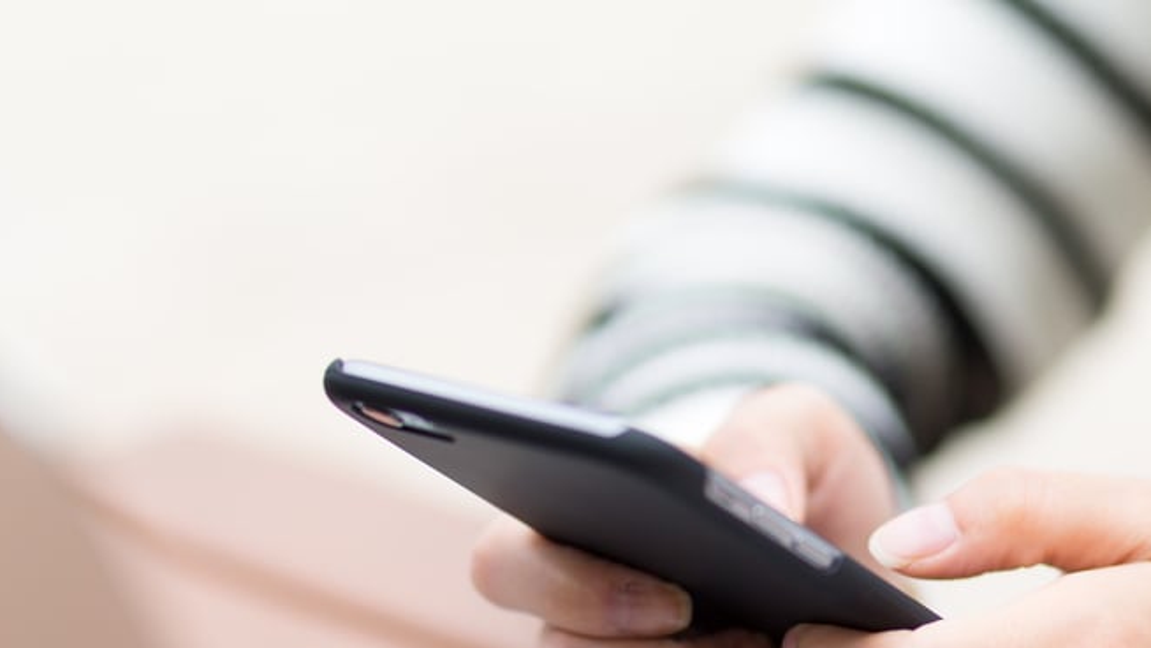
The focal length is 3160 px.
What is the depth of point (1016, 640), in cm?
64.6
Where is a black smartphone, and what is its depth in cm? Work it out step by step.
Pixel: (625, 502)
Opposite edges: (329, 370), (921, 624)
Size in the image = sqrt((921 - 329)^2 + (624 - 370)^2) = 644 px
Physical size ≈ 12.6 cm
Distance from the camera = focal length * physical size / size in the image = 3160 * 12.6 / 644 = 61.8 cm
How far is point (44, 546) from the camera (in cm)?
46.7
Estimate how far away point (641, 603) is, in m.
0.69
